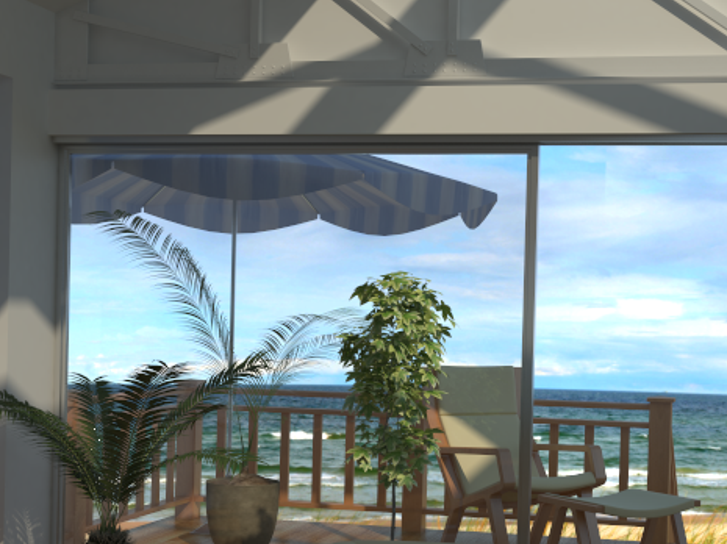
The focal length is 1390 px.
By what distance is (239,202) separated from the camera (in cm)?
620

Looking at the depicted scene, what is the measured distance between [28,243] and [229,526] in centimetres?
152

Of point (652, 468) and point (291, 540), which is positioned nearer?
point (291, 540)

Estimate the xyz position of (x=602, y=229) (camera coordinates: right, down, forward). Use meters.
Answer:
(2.11, -0.38, 12.13)

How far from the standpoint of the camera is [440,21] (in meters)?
5.96

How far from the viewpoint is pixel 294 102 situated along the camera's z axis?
602 cm

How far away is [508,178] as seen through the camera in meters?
5.87

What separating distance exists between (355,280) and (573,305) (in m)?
6.39

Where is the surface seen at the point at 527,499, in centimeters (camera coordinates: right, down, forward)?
(69, 96, 577)

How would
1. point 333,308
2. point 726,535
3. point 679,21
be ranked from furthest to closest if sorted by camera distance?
point 726,535, point 333,308, point 679,21

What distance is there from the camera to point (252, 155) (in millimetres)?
6194

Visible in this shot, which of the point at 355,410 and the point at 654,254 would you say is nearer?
the point at 355,410

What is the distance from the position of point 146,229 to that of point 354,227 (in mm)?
971

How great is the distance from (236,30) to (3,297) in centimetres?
153

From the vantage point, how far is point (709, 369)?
11.9m

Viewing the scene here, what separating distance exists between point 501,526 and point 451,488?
0.88 feet

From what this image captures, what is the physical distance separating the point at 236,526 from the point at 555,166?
6.77 metres

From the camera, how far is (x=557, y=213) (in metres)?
12.2

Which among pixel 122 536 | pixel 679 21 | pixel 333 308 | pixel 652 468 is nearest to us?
pixel 122 536

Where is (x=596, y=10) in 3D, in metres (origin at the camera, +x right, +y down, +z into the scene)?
(0.97, -1.09, 5.77)

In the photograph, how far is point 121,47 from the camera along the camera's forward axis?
6368 millimetres

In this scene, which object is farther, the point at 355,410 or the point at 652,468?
the point at 652,468

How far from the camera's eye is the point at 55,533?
20.9ft
